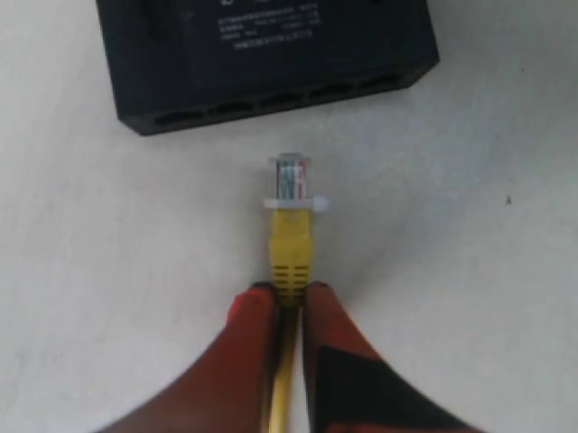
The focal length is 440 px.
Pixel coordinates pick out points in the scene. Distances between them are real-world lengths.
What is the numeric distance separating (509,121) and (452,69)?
0.02 metres

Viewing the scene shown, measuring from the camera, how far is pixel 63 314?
0.12 metres

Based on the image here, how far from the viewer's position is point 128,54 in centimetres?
10.5

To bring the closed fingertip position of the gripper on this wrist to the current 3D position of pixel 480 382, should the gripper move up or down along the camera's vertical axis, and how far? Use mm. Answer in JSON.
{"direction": "down", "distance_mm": 20}

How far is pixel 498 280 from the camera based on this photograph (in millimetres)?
129

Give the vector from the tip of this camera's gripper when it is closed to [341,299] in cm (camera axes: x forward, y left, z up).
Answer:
(0.7, -1.4, 0.2)

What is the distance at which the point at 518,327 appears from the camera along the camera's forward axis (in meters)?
0.13

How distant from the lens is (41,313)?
0.12 m

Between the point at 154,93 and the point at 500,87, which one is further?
the point at 500,87

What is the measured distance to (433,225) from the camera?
13.0 cm

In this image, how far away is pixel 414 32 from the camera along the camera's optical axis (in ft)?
0.35

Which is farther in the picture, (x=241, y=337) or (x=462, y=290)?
(x=462, y=290)

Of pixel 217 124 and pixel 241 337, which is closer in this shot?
pixel 241 337

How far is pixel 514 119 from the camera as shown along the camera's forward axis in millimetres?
135

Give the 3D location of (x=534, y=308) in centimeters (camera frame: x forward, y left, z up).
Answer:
(12.9, -7.1, -3.2)

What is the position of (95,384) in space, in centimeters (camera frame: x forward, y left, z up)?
(12.0, 5.1, -5.0)

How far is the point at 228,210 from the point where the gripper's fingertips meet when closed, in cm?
3.4

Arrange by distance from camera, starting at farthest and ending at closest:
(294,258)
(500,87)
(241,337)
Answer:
(500,87) → (294,258) → (241,337)

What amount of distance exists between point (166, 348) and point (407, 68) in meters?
0.10

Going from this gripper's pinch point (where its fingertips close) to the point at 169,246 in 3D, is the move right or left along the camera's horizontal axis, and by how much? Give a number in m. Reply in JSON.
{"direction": "left", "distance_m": 0.034}

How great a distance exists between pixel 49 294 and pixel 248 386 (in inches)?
3.07

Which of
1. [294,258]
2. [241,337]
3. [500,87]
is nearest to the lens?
[241,337]

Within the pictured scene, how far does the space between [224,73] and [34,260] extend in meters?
0.07

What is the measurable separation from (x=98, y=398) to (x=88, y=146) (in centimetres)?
6.8

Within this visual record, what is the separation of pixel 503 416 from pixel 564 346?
0.03m

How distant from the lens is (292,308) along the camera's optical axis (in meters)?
0.10

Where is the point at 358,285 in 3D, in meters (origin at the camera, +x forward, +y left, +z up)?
(0.127, -0.020, -0.026)
